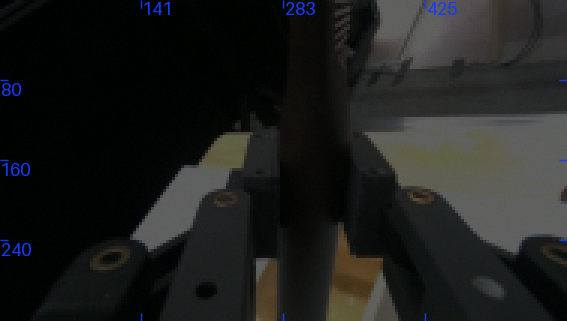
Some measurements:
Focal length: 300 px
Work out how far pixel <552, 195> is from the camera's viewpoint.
about 26.3 centimeters
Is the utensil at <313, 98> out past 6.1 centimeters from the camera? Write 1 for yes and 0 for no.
1
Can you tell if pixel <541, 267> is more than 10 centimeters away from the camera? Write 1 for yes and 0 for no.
0
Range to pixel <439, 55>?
about 149.3 centimeters
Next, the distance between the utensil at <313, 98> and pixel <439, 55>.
about 168.7 centimeters
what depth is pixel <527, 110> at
about 107.4 centimeters
